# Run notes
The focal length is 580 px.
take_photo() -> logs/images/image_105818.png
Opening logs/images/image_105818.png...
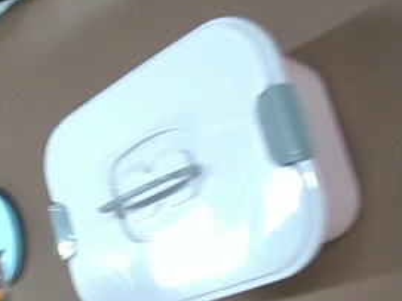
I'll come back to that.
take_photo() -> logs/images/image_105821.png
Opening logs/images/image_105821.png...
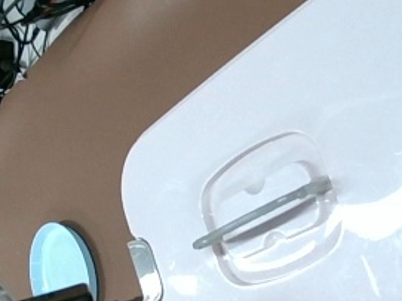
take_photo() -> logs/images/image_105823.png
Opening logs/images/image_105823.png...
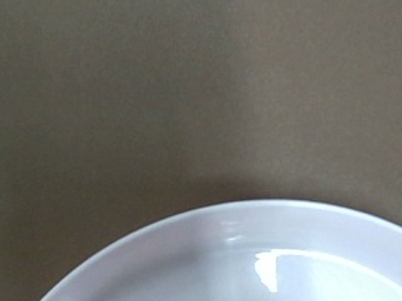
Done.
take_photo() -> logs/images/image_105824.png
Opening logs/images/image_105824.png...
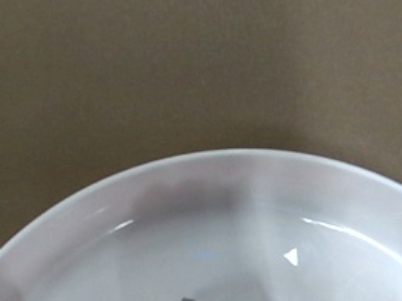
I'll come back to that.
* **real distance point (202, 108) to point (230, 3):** 3.2 centimeters
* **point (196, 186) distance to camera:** 15.3 centimeters
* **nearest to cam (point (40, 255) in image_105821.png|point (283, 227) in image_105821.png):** Point (283, 227) in image_105821.png
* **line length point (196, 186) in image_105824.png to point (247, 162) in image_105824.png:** 1.5 centimeters
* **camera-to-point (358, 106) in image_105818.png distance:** 59.4 centimeters
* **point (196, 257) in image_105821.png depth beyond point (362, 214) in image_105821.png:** 11.0 centimeters
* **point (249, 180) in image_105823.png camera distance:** 18.3 centimeters
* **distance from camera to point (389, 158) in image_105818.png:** 57.1 centimeters
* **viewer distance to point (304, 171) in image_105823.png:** 18.4 centimeters
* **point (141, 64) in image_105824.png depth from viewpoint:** 17.1 centimeters
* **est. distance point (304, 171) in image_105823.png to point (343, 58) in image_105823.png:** 3.9 centimeters
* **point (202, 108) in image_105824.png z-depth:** 16.9 centimeters
